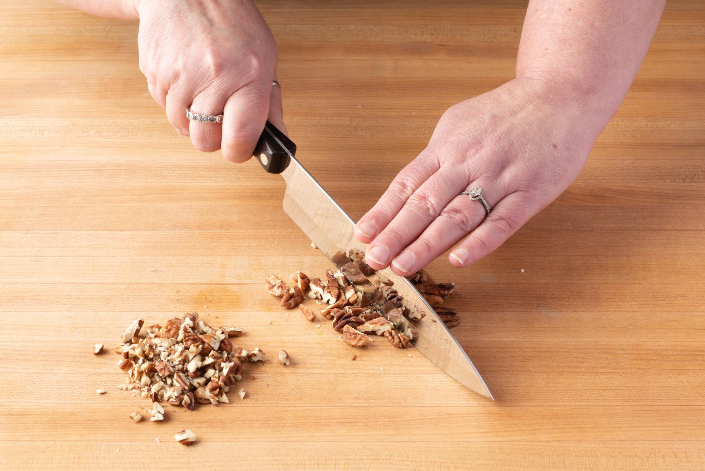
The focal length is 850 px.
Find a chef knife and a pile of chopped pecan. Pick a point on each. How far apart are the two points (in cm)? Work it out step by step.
Chef knife: at (342, 240), depth ≈ 53.3 cm
Pile of chopped pecan: at (358, 305), depth ≈ 53.0 cm
Difference in the image plane ≈ 4.2 cm
Depth difference = 53.3 - 53.0 = 0.3 cm
Straight-line distance = √(difference in the image plane² + depth difference²) = √(4.2² + 0.3²) = 4.2 cm
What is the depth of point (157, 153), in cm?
62.4
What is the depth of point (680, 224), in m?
0.578
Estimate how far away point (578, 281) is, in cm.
54.7
